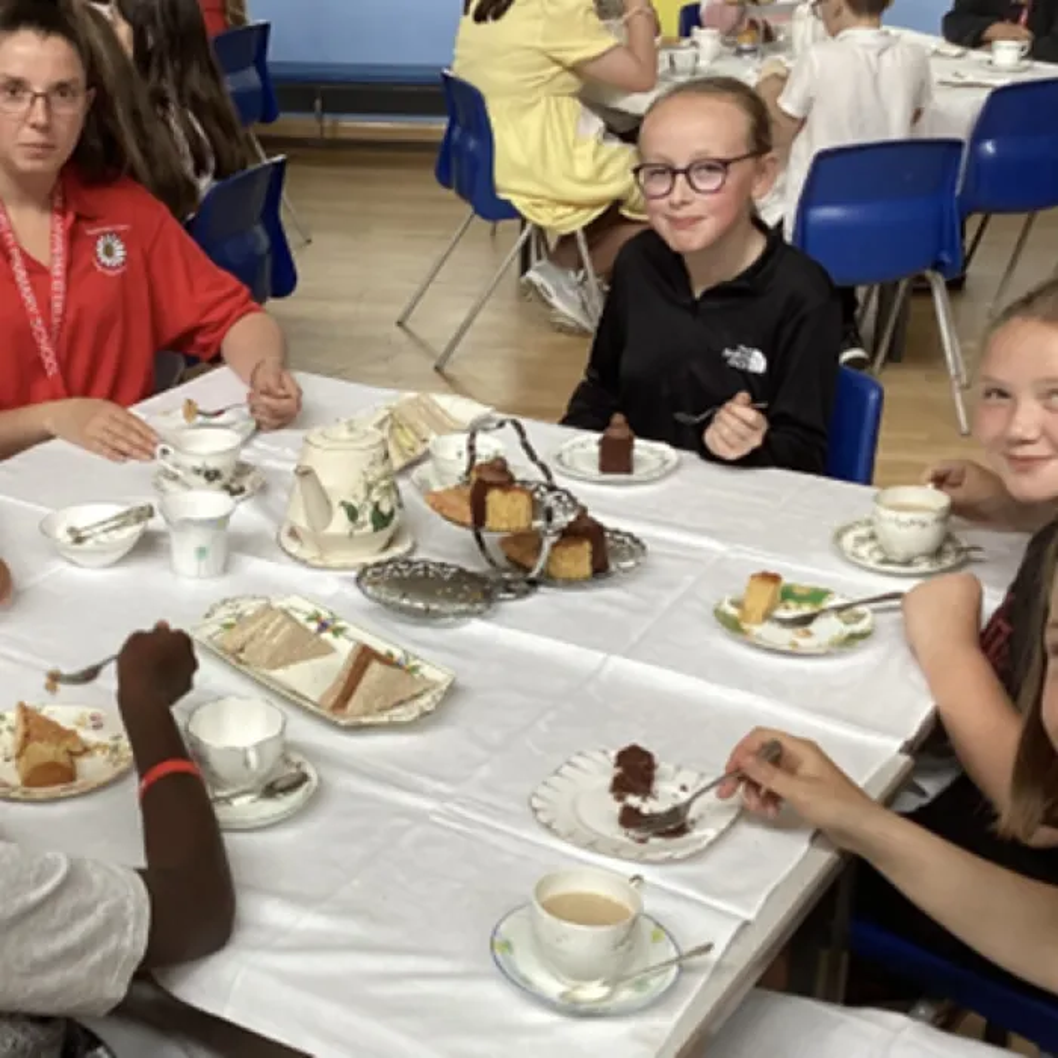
I'm curious how wide the teacup with tea near 585,922 is. -> Something like 8 centimeters.
What's the end-to-end length of the woman's eyeglasses near 691,173? -> My estimate is 15 centimeters.
The length of the white saucer near 552,986 is what? -> I make the white saucer near 552,986 about 14 centimeters.
I want to know how far the rectangular sandwich platter near 322,668 is from the camera. -> About 203 centimeters from the camera.
